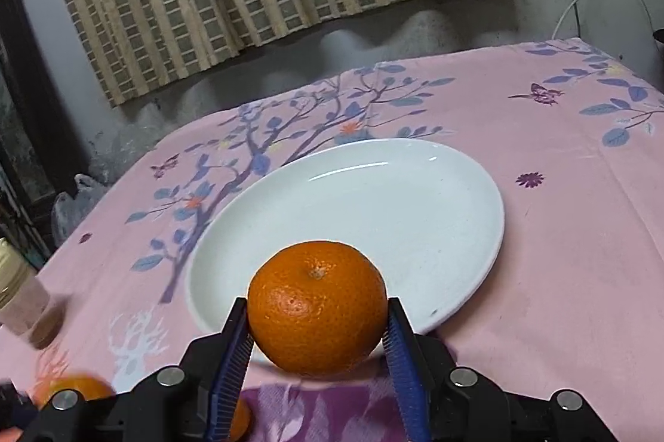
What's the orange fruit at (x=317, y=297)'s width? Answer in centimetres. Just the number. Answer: 4.3
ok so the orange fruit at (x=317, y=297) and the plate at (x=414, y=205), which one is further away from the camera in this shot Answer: plate
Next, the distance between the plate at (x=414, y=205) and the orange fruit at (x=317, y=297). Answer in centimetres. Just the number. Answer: 22.2
